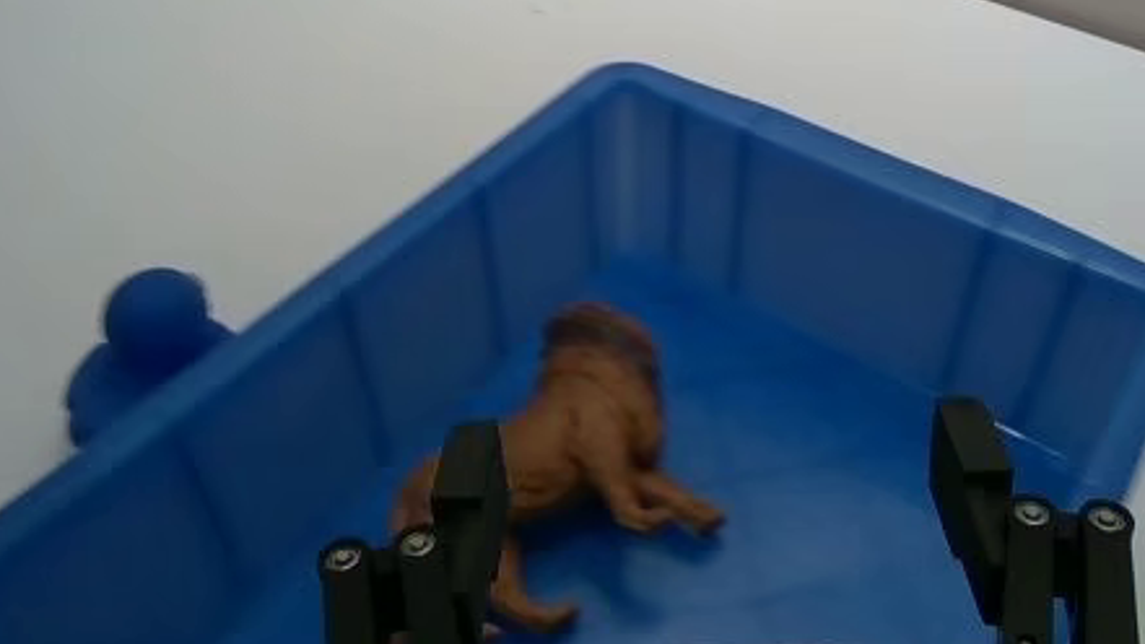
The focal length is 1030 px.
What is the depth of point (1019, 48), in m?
0.464
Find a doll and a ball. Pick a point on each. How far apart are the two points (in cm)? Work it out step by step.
Doll: at (582, 419), depth ≈ 25.7 cm
Ball: at (151, 323), depth ≈ 27.7 cm
Offset across the image ≈ 12.2 cm
Depth offset = 27.7 - 25.7 = 2.0 cm
Straight-line distance = √(offset across the image² + depth offset²) = √(12.2² + 2.0²) = 12.4 cm
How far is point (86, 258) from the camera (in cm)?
35.4
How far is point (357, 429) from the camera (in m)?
0.262
